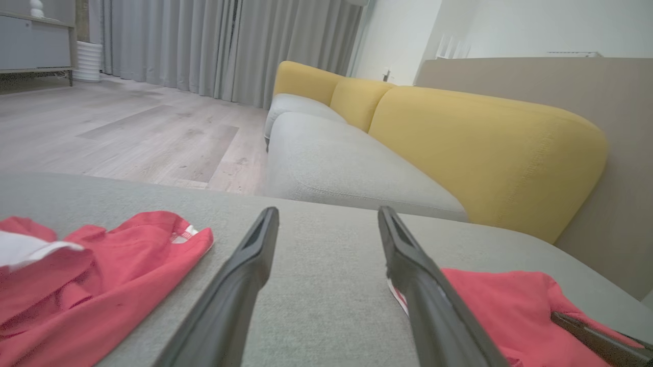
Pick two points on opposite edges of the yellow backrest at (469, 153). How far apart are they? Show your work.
Physical size ~ 110.0 cm
Edge pixels: (370, 127), (593, 186)
Size in the image = sqrt((593 - 370)**2 + (186 - 127)**2) = 231 px
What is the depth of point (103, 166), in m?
1.042
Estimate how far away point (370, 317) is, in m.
0.218
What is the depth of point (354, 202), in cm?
60.2
